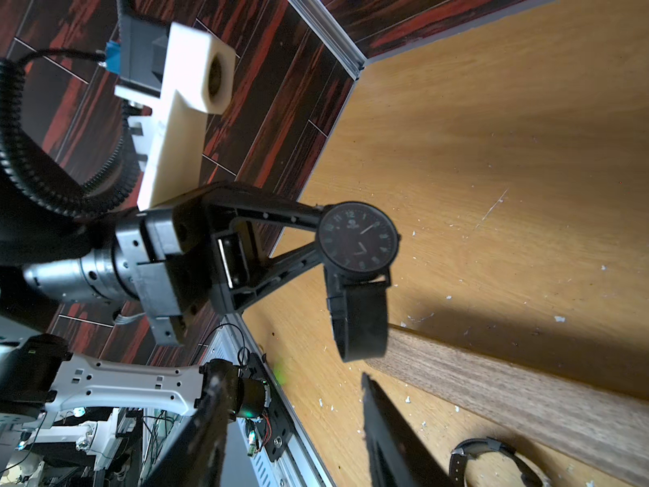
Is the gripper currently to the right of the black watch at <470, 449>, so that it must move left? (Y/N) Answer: N
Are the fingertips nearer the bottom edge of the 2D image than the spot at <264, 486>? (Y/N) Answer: N.
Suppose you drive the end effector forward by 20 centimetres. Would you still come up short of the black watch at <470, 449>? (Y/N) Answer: N
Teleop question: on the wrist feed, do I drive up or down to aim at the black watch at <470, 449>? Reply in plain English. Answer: Down, in its own frame.
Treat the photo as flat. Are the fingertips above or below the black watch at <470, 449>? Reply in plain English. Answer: In the photo, the fingertips are above the black watch at <470, 449>.
